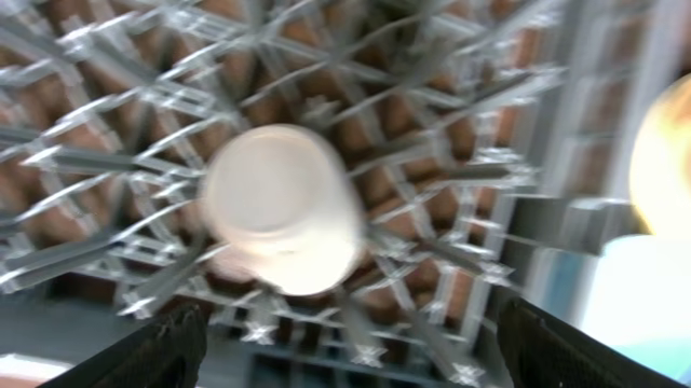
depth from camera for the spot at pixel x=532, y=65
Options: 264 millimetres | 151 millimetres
264 millimetres
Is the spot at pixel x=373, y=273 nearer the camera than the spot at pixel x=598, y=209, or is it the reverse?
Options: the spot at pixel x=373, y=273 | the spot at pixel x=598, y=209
the spot at pixel x=598, y=209
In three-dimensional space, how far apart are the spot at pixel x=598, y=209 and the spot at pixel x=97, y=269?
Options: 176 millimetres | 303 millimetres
303 millimetres
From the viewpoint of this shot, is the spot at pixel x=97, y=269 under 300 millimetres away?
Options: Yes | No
Yes
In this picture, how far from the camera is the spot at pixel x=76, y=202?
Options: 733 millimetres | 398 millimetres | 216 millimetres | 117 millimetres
216 millimetres
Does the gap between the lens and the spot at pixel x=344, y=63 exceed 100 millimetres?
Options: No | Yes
Yes
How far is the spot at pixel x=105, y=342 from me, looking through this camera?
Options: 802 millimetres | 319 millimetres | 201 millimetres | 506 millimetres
201 millimetres
